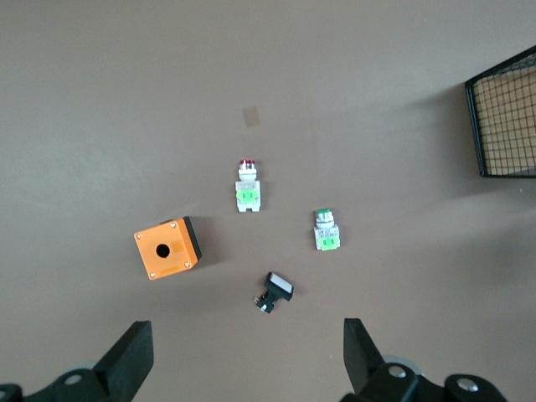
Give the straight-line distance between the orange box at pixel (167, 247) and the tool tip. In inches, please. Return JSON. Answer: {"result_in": 14.4}
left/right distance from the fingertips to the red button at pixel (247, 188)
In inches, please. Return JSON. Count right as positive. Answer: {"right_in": -1.1}
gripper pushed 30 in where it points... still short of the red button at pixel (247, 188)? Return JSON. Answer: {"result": false}
